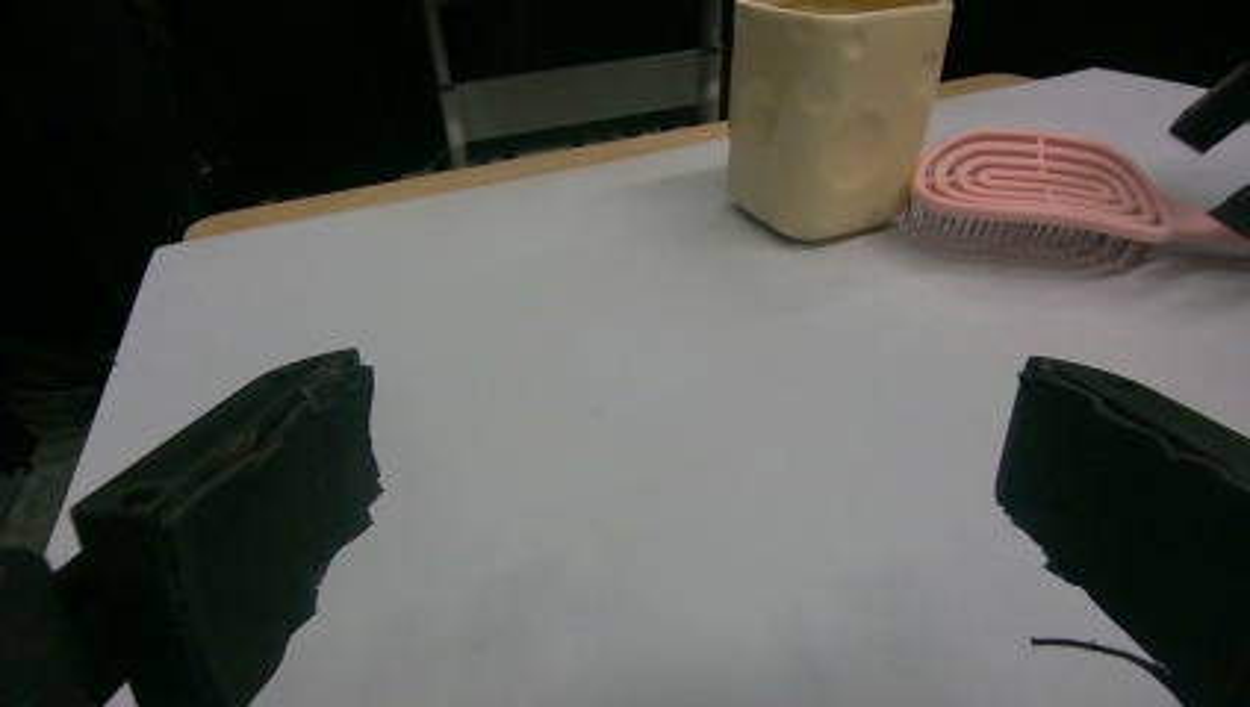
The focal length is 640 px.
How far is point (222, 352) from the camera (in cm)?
27.8
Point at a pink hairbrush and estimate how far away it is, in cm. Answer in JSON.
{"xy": [1039, 198], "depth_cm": 29.7}
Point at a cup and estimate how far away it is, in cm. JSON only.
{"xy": [835, 78], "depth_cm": 28.4}
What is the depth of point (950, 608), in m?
0.169
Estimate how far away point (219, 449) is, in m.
0.063
